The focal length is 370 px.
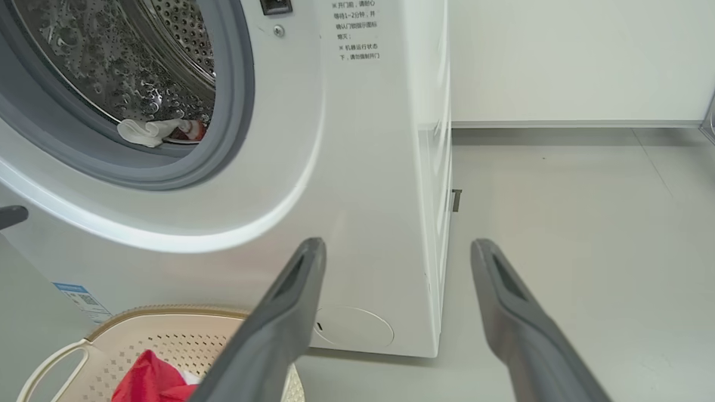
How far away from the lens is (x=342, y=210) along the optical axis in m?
0.32

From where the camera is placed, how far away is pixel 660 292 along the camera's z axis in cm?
50.4

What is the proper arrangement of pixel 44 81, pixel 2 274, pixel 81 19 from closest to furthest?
pixel 44 81
pixel 81 19
pixel 2 274

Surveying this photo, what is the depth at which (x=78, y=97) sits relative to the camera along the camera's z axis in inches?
16.76

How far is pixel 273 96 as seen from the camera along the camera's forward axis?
29.0cm

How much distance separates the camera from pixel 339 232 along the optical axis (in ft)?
1.12

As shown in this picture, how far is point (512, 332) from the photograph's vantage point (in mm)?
74

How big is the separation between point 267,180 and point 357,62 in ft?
0.48

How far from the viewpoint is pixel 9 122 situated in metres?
0.37

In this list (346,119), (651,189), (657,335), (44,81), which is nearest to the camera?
(346,119)

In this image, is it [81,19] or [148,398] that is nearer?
[148,398]

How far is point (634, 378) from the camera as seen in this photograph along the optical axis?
16.40 inches

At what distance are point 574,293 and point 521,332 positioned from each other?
548mm

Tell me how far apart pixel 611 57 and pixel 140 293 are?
87.5cm

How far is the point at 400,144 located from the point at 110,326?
40.8cm

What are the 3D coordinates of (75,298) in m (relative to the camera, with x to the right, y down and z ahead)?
(-0.399, 0.138, 0.541)

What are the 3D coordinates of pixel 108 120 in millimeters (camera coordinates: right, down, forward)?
(-281, -91, 438)

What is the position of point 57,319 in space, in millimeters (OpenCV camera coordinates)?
(-524, 207, 663)

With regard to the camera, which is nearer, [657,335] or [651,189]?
[657,335]

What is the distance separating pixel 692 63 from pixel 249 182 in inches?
31.92

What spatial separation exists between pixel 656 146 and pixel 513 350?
3.165 ft

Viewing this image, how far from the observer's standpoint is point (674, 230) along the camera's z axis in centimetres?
58.8
